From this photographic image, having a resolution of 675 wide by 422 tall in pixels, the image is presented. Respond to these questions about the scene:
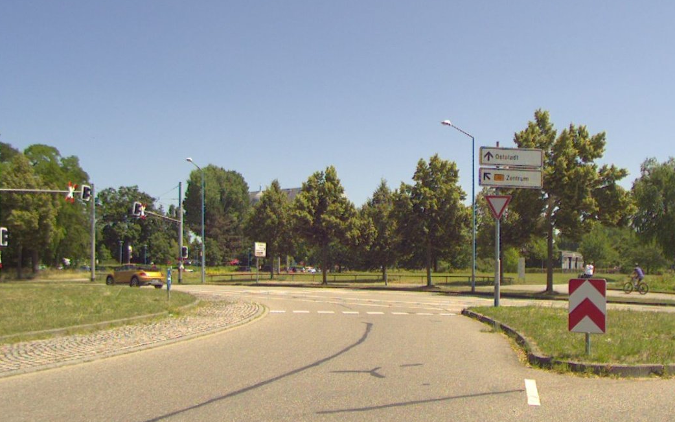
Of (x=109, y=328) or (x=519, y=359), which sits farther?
(x=109, y=328)

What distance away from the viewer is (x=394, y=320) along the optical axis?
15744 millimetres

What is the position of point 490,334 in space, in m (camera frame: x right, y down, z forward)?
(3.16, 2.46, 13.15)

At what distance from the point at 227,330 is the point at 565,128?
28895mm

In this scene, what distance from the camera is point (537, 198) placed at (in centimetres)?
3766

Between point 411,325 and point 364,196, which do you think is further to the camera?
point 364,196

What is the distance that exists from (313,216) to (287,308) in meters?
32.5

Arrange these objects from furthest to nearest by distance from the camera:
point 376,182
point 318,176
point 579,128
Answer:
point 376,182, point 318,176, point 579,128

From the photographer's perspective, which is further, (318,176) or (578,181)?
(318,176)

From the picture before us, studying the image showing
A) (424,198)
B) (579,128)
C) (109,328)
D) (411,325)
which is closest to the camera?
(109,328)

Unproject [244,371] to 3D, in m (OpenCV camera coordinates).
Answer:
(-1.21, 2.00, 8.16)

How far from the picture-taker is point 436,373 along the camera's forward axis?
8345mm

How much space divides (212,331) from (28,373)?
16.5ft

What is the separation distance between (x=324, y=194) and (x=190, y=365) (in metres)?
43.3

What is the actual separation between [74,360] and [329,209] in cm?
4240

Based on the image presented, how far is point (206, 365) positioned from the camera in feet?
28.4

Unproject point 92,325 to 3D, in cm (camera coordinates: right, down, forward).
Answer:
(-470, 211, 1204)

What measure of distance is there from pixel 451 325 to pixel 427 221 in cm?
2936

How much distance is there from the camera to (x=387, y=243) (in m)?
47.4

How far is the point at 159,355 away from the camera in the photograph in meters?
9.39

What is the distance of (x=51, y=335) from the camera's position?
10.7 metres

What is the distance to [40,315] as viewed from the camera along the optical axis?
12.9 meters

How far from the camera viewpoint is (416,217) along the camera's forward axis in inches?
1880
